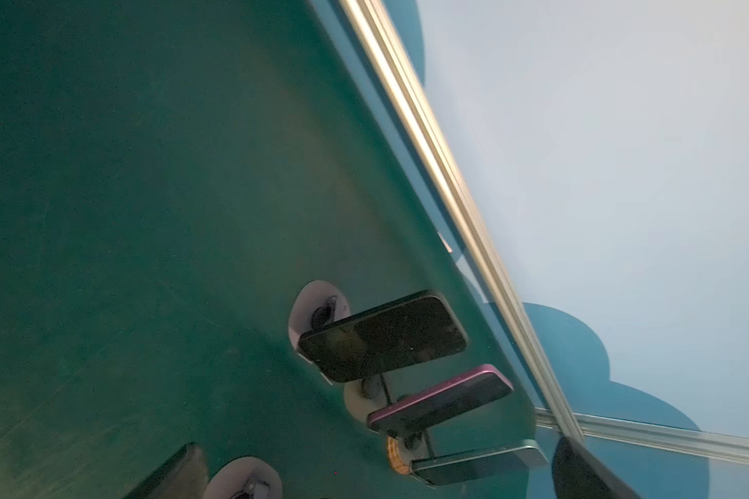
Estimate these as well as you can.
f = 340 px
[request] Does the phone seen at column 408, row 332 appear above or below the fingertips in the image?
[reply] The phone seen at column 408, row 332 appears above the fingertips in the image.
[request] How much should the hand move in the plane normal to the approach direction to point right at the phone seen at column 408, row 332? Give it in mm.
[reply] It's 28 millimeters right and 92 millimeters down.
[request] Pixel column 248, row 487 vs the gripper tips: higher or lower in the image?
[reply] In the image, pixel column 248, row 487 appears lower than the gripper tips.
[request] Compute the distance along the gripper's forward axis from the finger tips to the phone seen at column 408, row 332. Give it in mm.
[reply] 167 millimeters.
